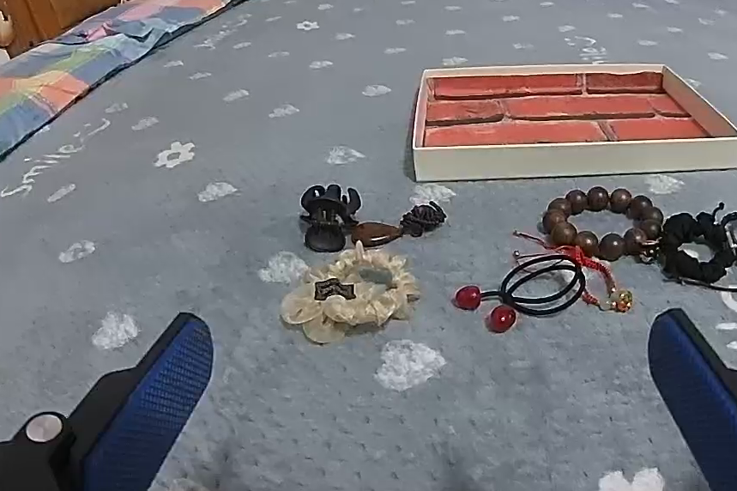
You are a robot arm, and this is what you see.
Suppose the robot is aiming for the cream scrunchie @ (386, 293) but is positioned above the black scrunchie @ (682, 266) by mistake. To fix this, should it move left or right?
left
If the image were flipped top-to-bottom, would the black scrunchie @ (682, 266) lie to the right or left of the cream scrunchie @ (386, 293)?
right
